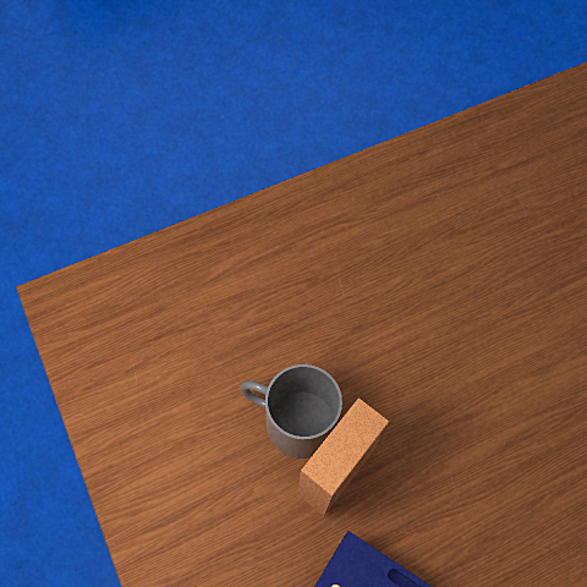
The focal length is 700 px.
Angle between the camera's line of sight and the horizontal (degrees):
65
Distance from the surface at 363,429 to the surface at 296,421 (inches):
6.6
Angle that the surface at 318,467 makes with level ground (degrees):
0
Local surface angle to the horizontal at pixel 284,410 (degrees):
0
